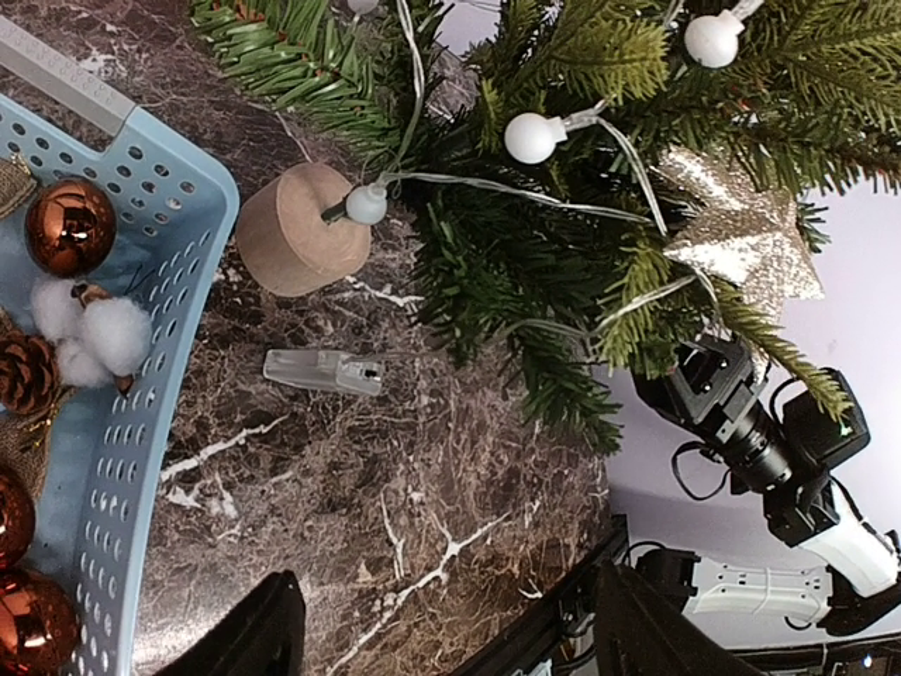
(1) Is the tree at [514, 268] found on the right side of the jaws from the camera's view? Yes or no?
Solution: Yes.
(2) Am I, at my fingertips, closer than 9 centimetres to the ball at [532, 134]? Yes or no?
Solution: No.
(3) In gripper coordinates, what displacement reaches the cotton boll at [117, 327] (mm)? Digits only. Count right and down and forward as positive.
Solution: -128, -26, 84
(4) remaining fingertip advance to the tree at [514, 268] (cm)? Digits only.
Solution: 10.4
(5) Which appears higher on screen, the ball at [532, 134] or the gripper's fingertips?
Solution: The ball at [532, 134].
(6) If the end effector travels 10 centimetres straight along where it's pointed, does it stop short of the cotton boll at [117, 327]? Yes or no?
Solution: No.
